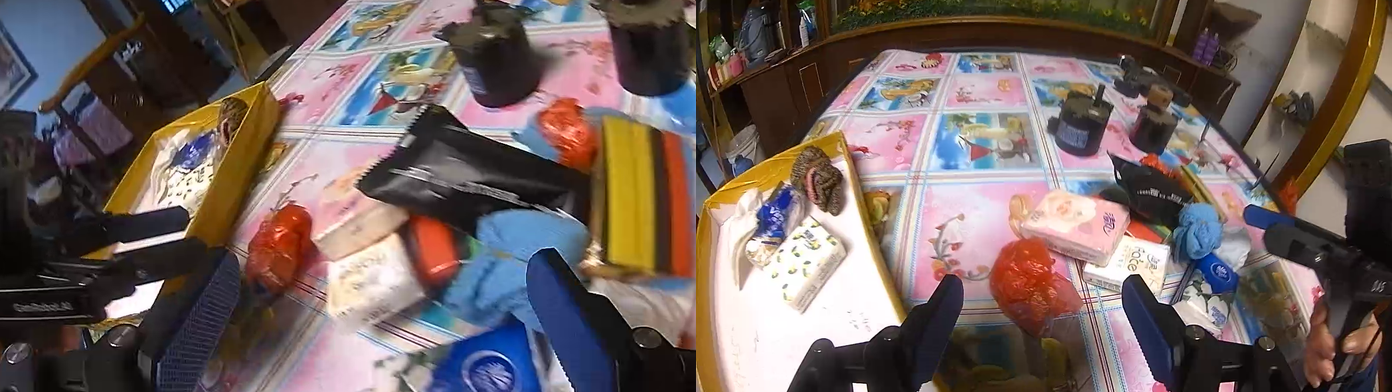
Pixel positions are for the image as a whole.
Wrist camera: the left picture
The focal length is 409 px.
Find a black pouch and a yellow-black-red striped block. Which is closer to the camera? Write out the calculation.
Black pouch: pixel (469, 178), depth ≈ 19.6 cm
Yellow-black-red striped block: pixel (644, 198), depth ≈ 15.3 cm
Depths: 15.3 < 19.6
Answer: yellow-black-red striped block
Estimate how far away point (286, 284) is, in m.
0.271
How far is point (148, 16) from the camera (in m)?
3.356
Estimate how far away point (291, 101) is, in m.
0.518
